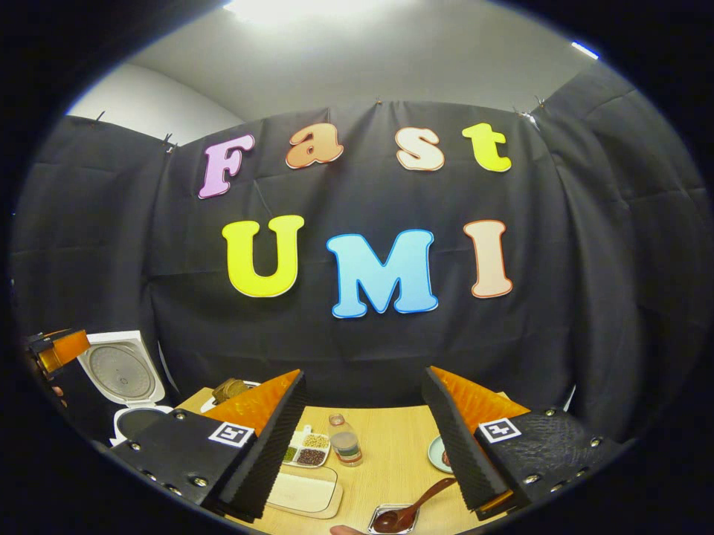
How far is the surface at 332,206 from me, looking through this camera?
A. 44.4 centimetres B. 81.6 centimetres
B. 81.6 centimetres

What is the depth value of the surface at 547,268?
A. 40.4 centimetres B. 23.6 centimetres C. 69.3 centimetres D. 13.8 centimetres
C. 69.3 centimetres

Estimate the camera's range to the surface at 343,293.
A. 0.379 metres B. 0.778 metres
B. 0.778 metres

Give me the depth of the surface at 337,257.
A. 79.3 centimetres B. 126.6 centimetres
A. 79.3 centimetres

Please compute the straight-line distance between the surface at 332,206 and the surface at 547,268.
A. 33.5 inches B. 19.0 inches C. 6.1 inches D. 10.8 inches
A. 33.5 inches

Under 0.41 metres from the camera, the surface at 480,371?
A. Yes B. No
B. No

